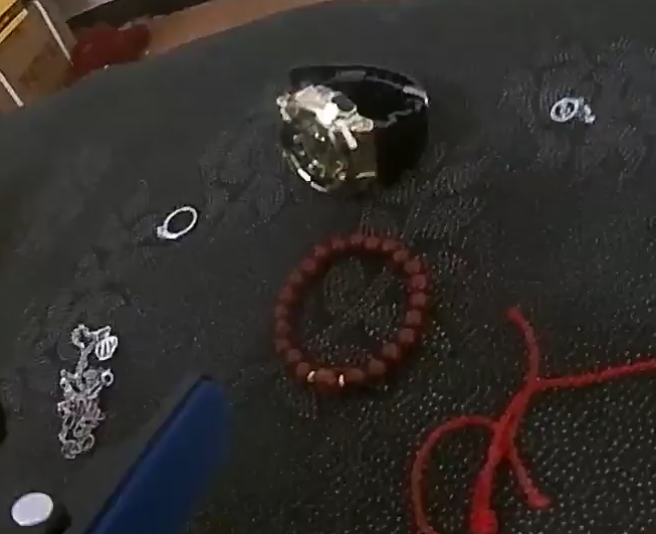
Query: From pixel (39, 27), how far is pixel (211, 106), in mm? Tell me briefly.
Result: The distance of pixel (39, 27) from pixel (211, 106) is about 1351 millimetres.
Query: What is the distance between the camera and pixel (377, 82), in mm? Use a full sentence.
Result: From the look of it, pixel (377, 82) is 273 millimetres from the camera.
Query: What depth would a depth sensor at the camera report for pixel (39, 27), in mm? Tell me briefly.
Result: Along the camera's viewing axis, pixel (39, 27) is 1403 millimetres out.
Query: I need to know which is nearer the camera, pixel (252, 118) or pixel (130, 398). Use a full sentence.
Result: For pixel (252, 118) versus pixel (130, 398), closer to the camera is pixel (130, 398).
Query: pixel (80, 460) or pixel (211, 106) nearer to camera
Use a full sentence.
Result: For pixel (80, 460) versus pixel (211, 106), closer to the camera is pixel (80, 460).
Query: Estimate, in the real 3D scene, the distance from pixel (80, 460) to pixel (252, 118). Answer in mm. Tell me briefly.
Result: As the crow flies, pixel (80, 460) to pixel (252, 118) is 200 millimetres.
